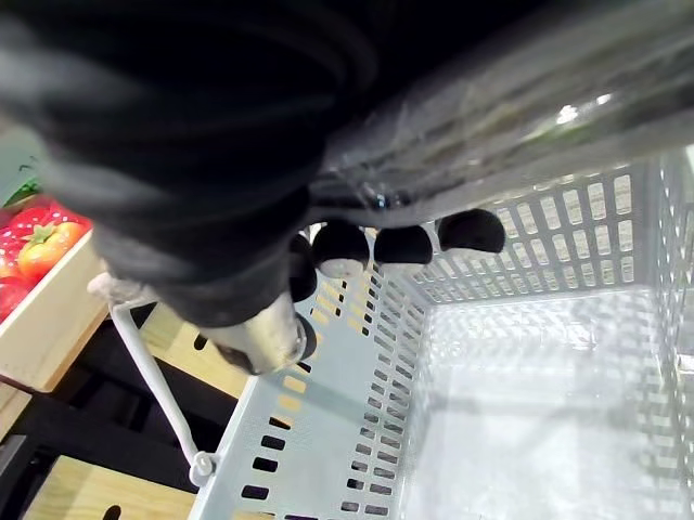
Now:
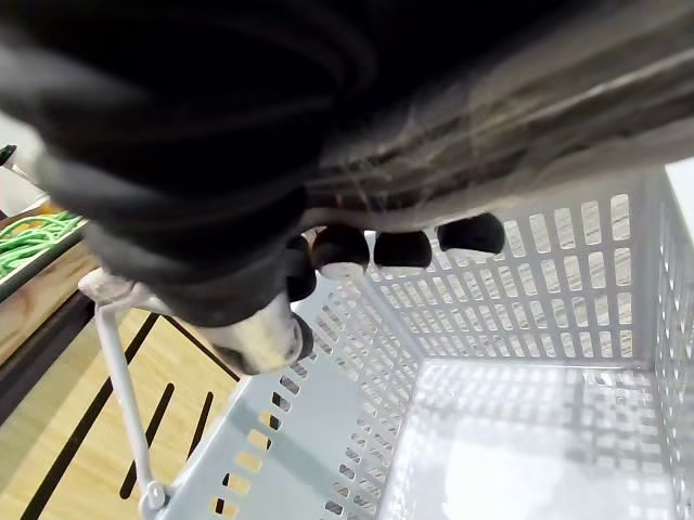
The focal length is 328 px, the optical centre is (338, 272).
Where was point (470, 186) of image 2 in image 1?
on the gripper
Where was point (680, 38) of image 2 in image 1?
on the gripper
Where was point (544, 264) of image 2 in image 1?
[614, 181]
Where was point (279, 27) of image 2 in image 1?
on the gripper
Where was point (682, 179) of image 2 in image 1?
out of view
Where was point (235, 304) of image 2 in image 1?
on the gripper
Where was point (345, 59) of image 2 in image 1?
on the gripper
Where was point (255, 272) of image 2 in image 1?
on the gripper
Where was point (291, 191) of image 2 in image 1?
on the gripper
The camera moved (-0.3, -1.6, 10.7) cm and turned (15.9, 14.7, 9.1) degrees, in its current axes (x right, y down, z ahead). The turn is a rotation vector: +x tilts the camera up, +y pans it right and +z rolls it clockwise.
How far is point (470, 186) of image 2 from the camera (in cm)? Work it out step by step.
Same point in image 1: it moves with the camera, so can't triangulate
Depth by eye ≈ 7.1 cm
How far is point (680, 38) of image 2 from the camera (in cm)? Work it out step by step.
Same point in image 1: it moves with the camera, so can't triangulate
Depth by eye ≈ 4.2 cm
